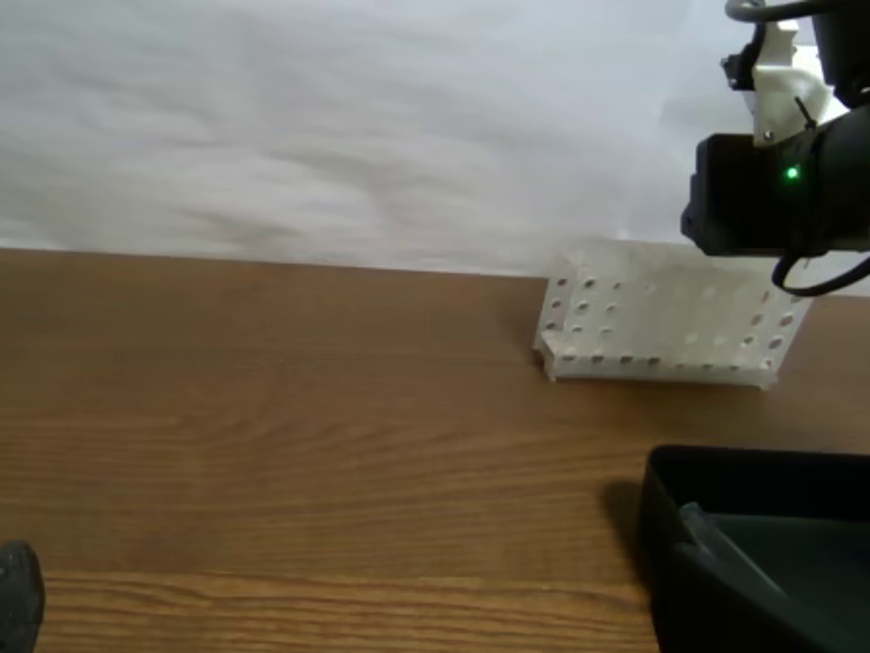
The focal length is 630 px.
What would the translucent white perforated plastic rack at [659, 312] measure tip to tip? (in centimeters)
Answer: 19.0 centimetres.
the translucent white perforated plastic rack at [659, 312] how wide
(in centimeters)
Answer: 10.2 centimetres.
Let me know the depth of the translucent white perforated plastic rack at [659, 312]. (in centimeters)
Answer: 45.5 centimetres.
